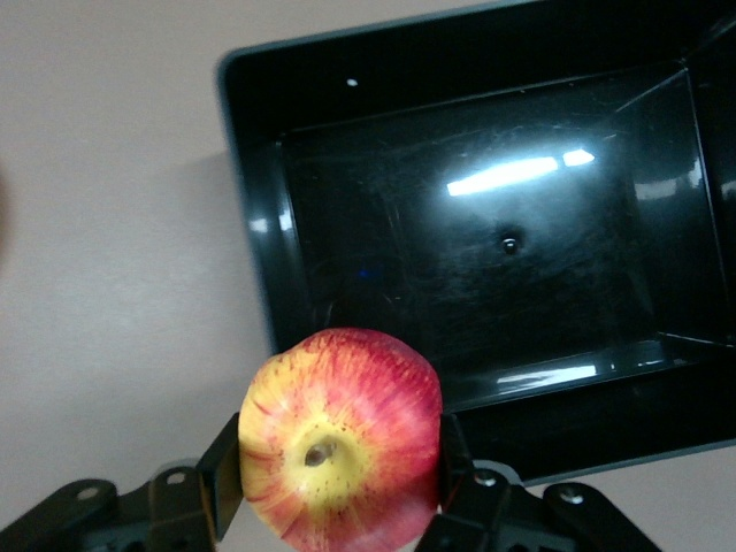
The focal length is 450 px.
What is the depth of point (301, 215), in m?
0.317
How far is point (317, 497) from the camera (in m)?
0.122
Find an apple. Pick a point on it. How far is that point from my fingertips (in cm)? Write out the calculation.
Where the fingertips would meet: pixel (343, 449), depth: about 16.4 cm
Apple: pixel (338, 424), depth: about 12.2 cm
Ahead = object depth - fingertip depth = 12.2 - 16.4 = -4.2 cm
Right of the fingertips: about 0.1 cm
Down from the fingertips: about -2.3 cm
Straight-line distance = sqrt(ahead^2 + right^2 + down^2) = sqrt((-4.2)^2 + 0.1^2 + (-2.3)^2) = 4.8 cm
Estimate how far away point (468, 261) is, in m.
0.318
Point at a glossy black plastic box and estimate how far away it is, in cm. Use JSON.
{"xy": [495, 184], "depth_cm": 31.8}
